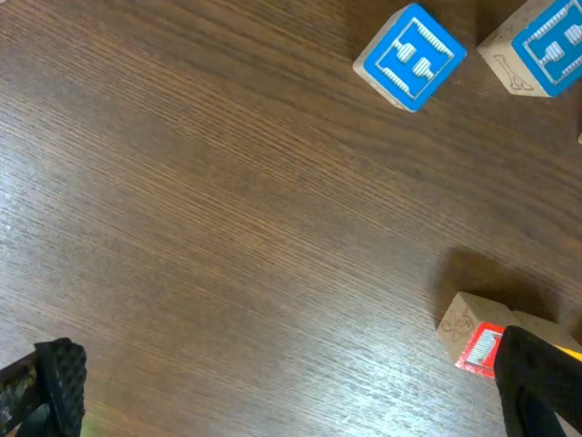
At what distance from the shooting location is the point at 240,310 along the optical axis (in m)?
0.231

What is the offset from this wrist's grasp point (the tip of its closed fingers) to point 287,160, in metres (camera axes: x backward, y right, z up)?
(-0.106, 0.002, 0.063)

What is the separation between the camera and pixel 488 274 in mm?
219

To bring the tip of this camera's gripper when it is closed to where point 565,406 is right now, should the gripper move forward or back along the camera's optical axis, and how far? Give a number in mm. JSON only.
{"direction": "back", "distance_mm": 25}

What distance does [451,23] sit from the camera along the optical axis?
179mm

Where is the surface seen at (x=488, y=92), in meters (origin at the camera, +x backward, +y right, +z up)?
(-0.188, 0.093, 0.059)

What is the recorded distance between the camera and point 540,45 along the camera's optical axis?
153 mm

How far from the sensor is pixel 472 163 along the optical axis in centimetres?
19.9

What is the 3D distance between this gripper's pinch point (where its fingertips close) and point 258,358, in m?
0.157

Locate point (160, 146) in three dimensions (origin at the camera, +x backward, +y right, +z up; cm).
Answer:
(-19.9, -6.7, 3.7)

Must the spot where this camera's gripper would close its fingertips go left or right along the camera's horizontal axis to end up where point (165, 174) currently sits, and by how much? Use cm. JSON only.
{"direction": "left", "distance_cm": 6.2}

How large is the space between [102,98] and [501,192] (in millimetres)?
207

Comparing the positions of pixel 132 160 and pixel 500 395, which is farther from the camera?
pixel 132 160

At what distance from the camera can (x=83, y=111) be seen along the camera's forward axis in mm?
194

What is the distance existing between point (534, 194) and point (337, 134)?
0.106 metres

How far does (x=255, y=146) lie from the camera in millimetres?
199

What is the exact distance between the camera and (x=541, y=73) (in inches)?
6.16

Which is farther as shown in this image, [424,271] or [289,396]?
[289,396]

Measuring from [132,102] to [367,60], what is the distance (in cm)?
11.5

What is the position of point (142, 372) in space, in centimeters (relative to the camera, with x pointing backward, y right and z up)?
(-24.8, -9.5, -9.8)

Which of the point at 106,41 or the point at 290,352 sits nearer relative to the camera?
the point at 106,41

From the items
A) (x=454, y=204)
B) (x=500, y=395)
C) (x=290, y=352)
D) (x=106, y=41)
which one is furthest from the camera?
(x=290, y=352)

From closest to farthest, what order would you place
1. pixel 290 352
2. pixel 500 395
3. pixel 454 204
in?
pixel 500 395 < pixel 454 204 < pixel 290 352

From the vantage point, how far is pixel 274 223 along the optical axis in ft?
0.697

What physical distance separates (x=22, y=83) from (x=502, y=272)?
0.885 feet

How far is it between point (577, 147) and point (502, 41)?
0.075m

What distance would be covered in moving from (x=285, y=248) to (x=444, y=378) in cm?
13.0
